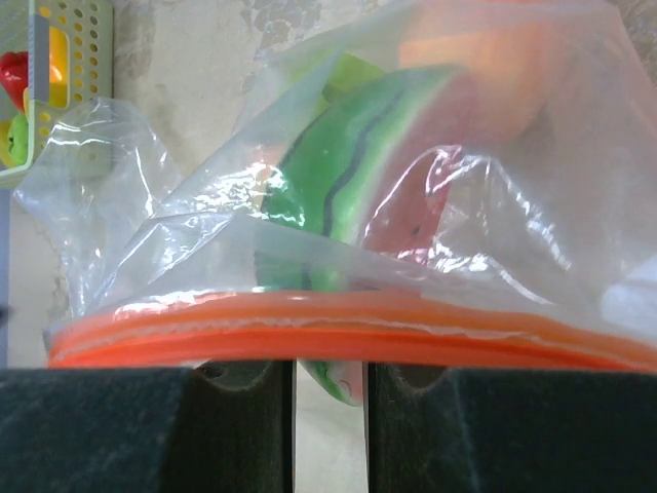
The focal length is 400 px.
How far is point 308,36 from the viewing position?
11.62 inches

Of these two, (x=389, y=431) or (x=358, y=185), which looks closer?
(x=389, y=431)

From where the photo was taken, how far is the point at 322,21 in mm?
288

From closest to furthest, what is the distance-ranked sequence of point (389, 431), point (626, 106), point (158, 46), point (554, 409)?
point (554, 409)
point (389, 431)
point (626, 106)
point (158, 46)

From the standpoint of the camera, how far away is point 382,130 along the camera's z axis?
0.215 metres

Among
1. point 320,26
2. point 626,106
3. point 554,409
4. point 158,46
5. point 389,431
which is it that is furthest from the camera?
point 158,46

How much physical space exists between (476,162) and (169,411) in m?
0.219

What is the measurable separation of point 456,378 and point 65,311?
0.612 metres

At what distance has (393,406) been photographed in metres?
0.067

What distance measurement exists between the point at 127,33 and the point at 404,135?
1.256 ft

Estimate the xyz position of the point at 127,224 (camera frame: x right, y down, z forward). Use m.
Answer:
(-0.218, -0.029, 0.420)

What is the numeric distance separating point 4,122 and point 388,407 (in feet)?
2.078

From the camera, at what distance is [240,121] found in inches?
13.05

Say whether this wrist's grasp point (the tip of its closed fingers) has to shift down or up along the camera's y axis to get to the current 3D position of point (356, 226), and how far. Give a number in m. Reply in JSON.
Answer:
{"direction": "up", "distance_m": 0.028}

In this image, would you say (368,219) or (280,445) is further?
(368,219)

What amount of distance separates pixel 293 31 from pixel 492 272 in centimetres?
23.0

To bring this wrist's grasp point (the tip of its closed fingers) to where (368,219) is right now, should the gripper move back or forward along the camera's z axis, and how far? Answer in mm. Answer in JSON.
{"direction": "forward", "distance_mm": 54}

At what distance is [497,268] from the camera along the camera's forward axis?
21.8 centimetres

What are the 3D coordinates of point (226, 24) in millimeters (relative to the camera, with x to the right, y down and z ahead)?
(-94, -197, 345)

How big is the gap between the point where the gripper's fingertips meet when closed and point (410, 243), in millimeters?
85

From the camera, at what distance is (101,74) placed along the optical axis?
438 millimetres

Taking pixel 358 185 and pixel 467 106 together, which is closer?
pixel 358 185

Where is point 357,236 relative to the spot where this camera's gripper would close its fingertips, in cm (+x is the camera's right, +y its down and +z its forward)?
(1.2, -2.3, 5.1)

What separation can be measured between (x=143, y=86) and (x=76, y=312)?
290 mm

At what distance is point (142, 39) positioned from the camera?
1.375ft

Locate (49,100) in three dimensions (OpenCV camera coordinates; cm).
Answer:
(-28.1, -14.9, 39.2)

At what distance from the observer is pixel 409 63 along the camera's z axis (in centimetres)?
24.3
